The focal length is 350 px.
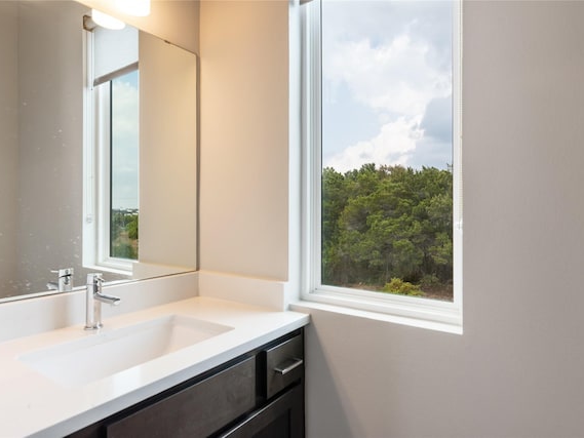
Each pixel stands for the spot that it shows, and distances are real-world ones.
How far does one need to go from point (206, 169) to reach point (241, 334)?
80 centimetres

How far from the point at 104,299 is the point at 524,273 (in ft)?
4.00

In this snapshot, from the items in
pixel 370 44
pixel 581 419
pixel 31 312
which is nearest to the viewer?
pixel 581 419

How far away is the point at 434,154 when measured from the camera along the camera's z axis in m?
1.16

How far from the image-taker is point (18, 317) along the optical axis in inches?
41.1

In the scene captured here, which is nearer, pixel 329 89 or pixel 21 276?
pixel 21 276

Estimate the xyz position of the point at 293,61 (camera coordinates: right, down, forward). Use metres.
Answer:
(0.01, -0.61, 1.35)

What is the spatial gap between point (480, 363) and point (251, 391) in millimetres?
651

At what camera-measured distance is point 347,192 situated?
133 centimetres

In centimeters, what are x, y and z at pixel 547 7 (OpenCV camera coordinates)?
(66, -54, 88)

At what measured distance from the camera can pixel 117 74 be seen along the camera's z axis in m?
1.34

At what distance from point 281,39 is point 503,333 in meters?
1.24

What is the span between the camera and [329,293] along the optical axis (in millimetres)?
1368

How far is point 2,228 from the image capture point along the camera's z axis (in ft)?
3.42

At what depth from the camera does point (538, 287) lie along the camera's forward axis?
90cm

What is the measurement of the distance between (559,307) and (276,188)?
3.11 feet

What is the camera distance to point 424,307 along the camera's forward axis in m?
1.16

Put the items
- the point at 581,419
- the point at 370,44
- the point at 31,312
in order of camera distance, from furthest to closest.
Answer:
the point at 370,44 → the point at 31,312 → the point at 581,419

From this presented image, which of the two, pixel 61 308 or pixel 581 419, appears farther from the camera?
pixel 61 308

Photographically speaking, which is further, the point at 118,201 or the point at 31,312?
the point at 118,201

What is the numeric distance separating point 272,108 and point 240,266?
650mm

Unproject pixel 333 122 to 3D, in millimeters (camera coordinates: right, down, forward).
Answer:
(162, -378, 1372)

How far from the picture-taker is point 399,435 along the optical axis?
1.08 m
